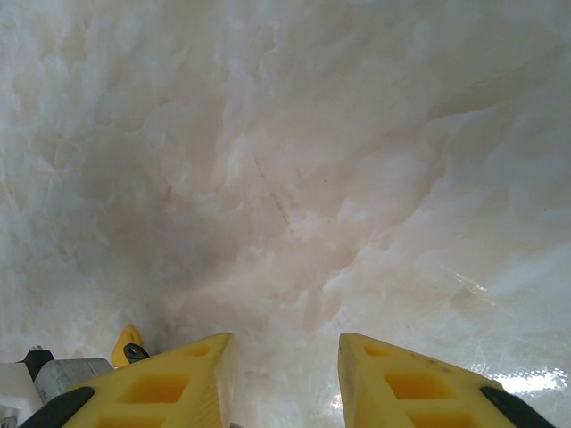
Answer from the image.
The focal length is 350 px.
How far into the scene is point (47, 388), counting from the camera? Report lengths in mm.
approx. 123 mm

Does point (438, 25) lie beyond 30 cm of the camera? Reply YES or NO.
NO

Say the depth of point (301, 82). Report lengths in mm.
approx. 154 mm

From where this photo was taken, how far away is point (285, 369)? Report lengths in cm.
approx. 18.5 cm

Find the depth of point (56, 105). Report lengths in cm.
approx. 26.7 cm

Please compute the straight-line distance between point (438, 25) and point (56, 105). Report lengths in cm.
approx. 27.2 cm

